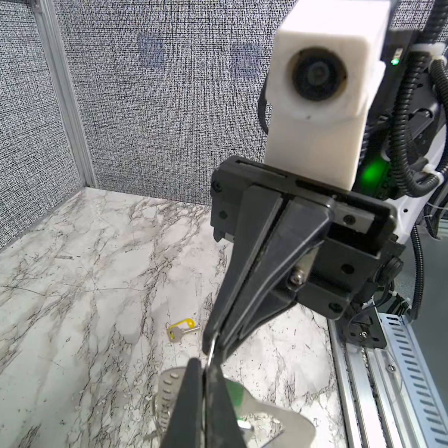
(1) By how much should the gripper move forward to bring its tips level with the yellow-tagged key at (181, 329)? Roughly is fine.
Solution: 10 in ahead.
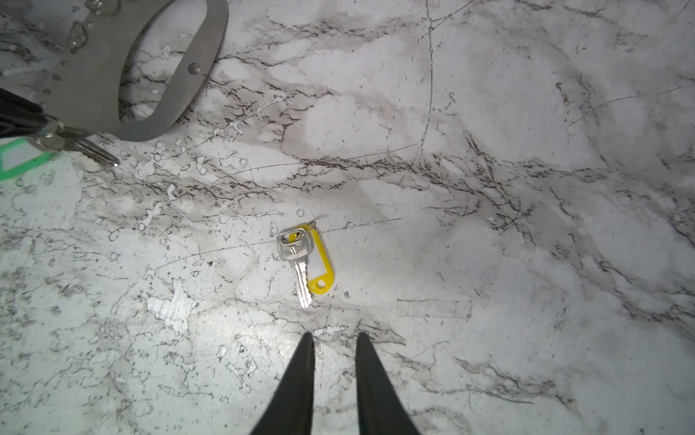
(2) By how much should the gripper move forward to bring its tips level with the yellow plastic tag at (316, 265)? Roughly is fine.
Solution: 3 in ahead.
